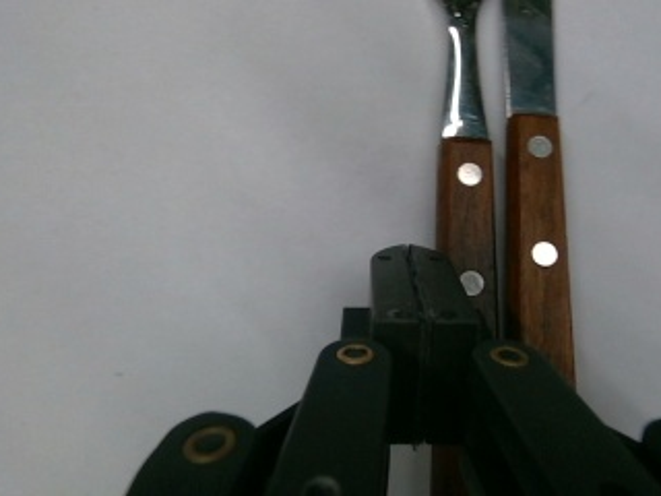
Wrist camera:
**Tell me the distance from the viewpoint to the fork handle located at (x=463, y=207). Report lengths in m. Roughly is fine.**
Close to 0.10 meters.

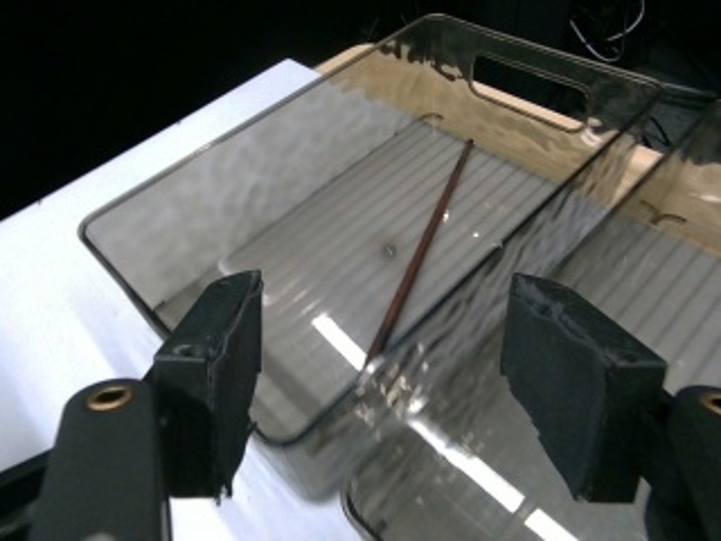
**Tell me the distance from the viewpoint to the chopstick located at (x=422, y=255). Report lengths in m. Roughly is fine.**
Close to 0.29 meters.

